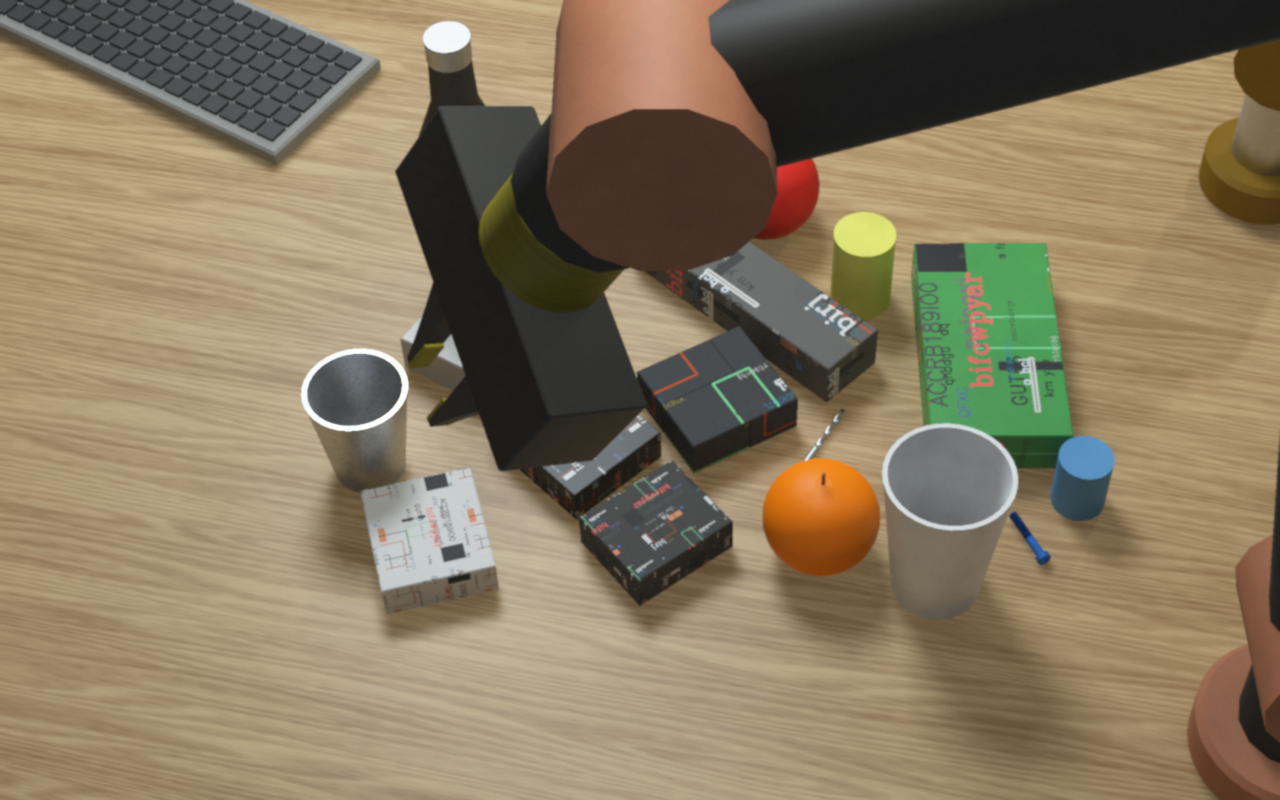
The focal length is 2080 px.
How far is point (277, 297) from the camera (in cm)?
151.1
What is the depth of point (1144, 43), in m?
0.776
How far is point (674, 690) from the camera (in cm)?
128.9
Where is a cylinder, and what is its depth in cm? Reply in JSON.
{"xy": [1082, 478], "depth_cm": 132.9}
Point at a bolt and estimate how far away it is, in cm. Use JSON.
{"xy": [1030, 539], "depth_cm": 134.6}
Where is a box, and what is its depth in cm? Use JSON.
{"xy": [991, 346], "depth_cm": 141.4}
